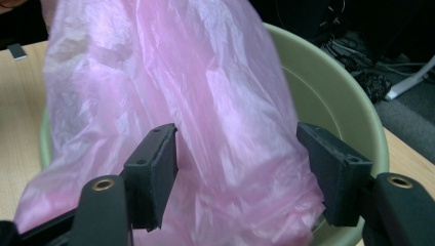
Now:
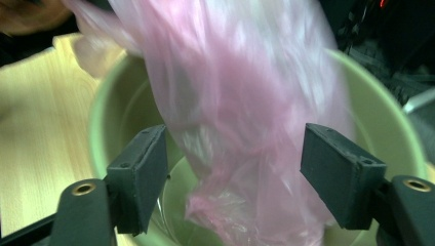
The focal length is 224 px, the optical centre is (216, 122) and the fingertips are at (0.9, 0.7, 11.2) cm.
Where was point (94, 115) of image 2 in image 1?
[45, 114]
